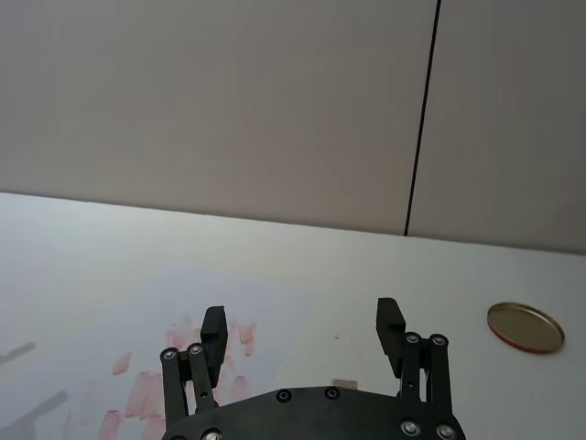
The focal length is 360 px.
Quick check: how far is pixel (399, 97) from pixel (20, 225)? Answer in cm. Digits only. 58.4
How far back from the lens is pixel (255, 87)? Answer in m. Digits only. 0.480
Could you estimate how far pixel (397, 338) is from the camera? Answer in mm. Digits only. 154
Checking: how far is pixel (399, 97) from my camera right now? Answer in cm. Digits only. 44.5
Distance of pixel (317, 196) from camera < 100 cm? Yes
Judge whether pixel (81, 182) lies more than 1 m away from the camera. No
